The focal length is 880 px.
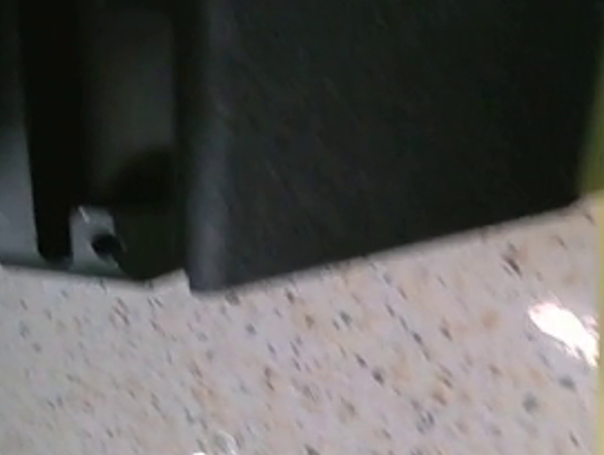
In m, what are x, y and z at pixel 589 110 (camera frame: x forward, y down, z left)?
(0.067, -0.009, -0.022)

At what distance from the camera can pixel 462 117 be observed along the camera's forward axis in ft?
0.225

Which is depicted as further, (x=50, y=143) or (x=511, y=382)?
(x=511, y=382)

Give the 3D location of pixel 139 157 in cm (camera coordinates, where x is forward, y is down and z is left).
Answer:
(8.7, -0.7, 1.6)

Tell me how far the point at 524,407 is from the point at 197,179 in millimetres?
79

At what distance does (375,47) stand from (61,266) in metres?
0.040

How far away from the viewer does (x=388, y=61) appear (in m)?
0.068

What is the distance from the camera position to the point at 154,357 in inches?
8.89

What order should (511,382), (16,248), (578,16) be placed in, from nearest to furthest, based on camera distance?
(578,16), (16,248), (511,382)

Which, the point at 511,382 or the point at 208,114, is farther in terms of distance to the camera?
the point at 511,382

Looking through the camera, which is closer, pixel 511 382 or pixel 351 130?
pixel 351 130

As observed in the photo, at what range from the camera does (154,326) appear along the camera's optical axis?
22.3 cm

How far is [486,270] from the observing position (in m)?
0.135

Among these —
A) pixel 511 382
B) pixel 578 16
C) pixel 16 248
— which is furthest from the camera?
pixel 511 382

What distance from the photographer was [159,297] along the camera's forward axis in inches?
8.60

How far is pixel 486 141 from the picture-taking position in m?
0.069

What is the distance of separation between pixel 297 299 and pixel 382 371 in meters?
0.026

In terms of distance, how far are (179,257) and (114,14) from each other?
0.023m

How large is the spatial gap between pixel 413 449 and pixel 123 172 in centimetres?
8.9

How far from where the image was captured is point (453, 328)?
142 millimetres

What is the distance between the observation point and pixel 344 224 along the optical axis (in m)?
0.073

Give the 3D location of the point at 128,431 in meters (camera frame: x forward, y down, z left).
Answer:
(0.247, 0.057, 0.049)

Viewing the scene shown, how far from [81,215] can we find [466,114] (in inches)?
1.51
